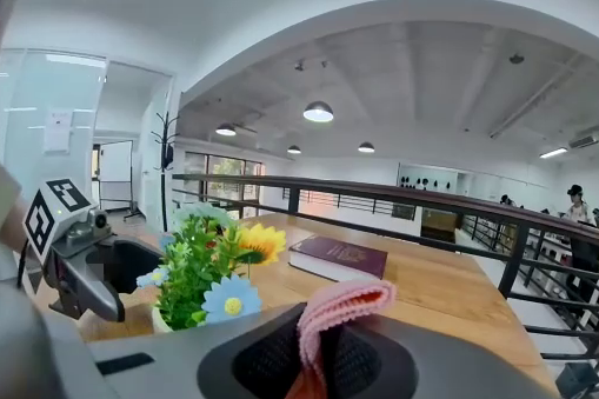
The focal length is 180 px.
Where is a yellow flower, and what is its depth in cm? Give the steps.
Location: (263, 241)
Opposite edges: (262, 226), (262, 264)
Size in the image = 264 - 226 = 38 px
Physical size ~ 4.2 cm
Distance from the camera = focal length * physical size / size in the image = 180 * 4.2 / 38 = 19.9 cm
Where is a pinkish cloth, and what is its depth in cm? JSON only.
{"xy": [335, 304], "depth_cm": 7.6}
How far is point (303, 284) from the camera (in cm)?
35.4
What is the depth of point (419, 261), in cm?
51.3
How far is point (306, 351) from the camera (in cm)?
8.1
